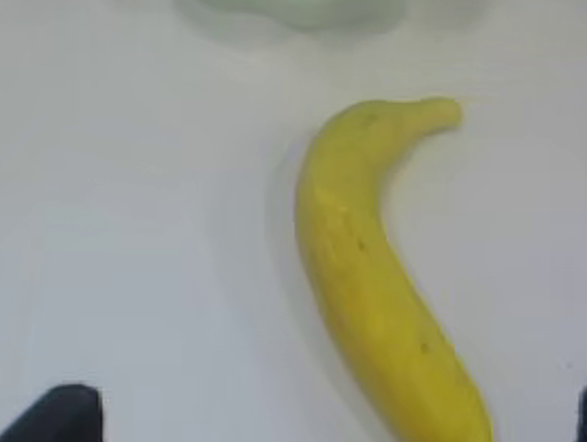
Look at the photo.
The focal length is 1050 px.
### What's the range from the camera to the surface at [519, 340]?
17.4 inches.

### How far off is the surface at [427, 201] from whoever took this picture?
19.2 inches.

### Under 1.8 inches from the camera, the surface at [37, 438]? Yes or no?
No.

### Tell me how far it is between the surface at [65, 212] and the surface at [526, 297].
8.2 inches.

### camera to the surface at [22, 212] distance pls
18.7 inches.

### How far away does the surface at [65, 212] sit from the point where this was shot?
18.7 inches.

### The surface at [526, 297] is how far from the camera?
18.0 inches.

